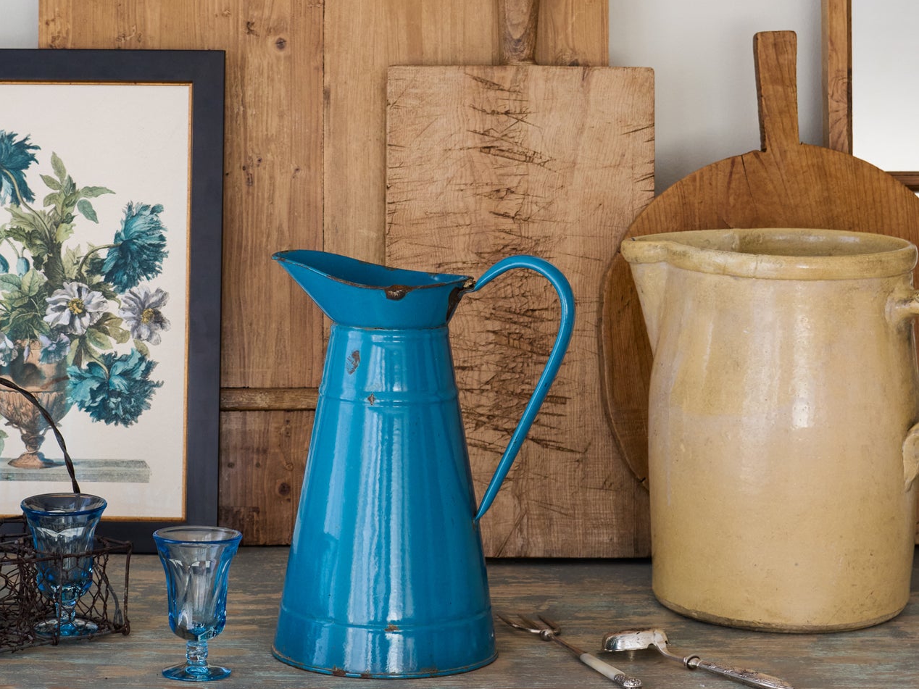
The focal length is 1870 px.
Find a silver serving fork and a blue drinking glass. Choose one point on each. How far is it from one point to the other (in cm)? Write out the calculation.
Silver serving fork: at (557, 638), depth ≈ 164.4 cm
Blue drinking glass: at (197, 593), depth ≈ 155.5 cm
Difference in the image plane ≈ 31.1 cm
Depth difference = 164.4 − 155.5 = 8.9 cm
Straight-line distance = √(difference in the image plane² + depth difference²) = √(31.1² + 8.9²) = 32.3 cm
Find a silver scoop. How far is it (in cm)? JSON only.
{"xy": [690, 661], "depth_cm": 156.9}
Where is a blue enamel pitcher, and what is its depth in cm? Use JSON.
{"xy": [394, 478], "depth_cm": 155.0}
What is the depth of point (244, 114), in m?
1.92
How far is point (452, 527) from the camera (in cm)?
157.0
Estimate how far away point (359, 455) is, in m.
1.55
